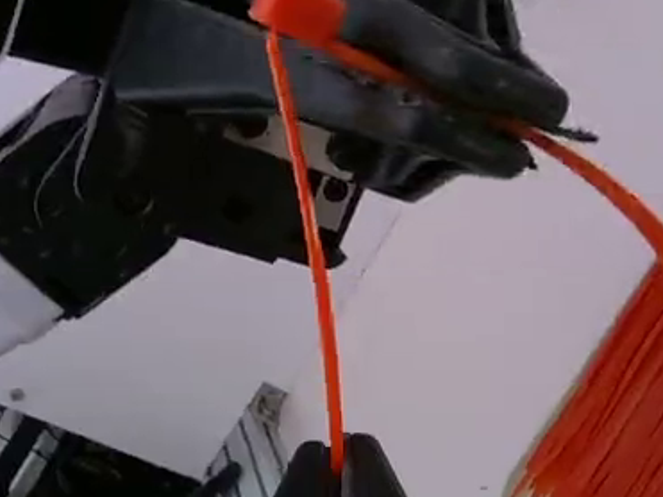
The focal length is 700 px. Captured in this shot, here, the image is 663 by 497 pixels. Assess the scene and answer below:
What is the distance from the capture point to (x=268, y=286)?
86.6 centimetres

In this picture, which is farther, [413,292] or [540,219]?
[413,292]

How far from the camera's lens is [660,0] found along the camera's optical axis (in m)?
0.66

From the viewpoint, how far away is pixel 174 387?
0.87 m

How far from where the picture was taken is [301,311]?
2.913 feet

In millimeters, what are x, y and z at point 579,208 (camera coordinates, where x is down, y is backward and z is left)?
(-36, -619, -220)

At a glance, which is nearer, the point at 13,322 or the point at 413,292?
the point at 13,322

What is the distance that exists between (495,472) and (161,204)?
48.1 cm

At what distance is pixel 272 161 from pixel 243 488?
28.90 inches

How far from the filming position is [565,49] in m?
0.75

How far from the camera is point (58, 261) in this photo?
0.23m

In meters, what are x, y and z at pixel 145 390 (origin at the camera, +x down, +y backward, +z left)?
(0.173, -0.863, 0.227)

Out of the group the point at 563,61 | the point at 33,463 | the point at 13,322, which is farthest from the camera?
the point at 33,463

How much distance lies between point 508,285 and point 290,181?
52.3 cm

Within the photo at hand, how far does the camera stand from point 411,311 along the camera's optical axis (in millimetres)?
764

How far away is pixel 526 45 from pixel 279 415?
550 mm

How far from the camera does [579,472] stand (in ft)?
1.61

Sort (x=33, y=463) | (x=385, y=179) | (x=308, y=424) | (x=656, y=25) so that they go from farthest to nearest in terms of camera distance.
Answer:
(x=33, y=463)
(x=308, y=424)
(x=656, y=25)
(x=385, y=179)

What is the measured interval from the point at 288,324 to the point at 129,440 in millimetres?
243

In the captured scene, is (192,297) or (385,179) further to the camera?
(192,297)

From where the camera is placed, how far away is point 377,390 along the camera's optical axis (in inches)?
29.60

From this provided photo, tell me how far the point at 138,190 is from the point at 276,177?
3.1 centimetres

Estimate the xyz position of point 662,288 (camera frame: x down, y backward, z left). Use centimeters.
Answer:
(2.9, -49.9, -23.6)
